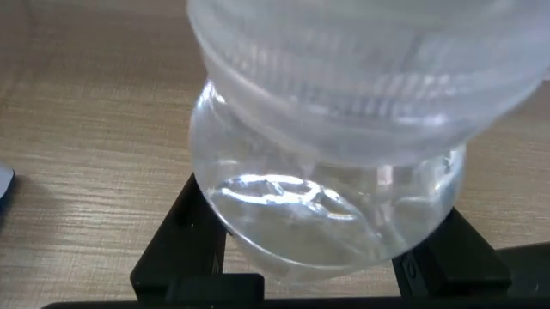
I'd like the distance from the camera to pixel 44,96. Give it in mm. ~231 millimeters
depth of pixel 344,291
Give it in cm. ~19.8 centimeters
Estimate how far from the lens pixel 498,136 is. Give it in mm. ~275 millimeters
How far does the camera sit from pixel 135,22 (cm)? ~29.4 centimeters
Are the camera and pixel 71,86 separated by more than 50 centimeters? no
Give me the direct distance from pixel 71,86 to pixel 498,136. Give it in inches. ~15.8 inches
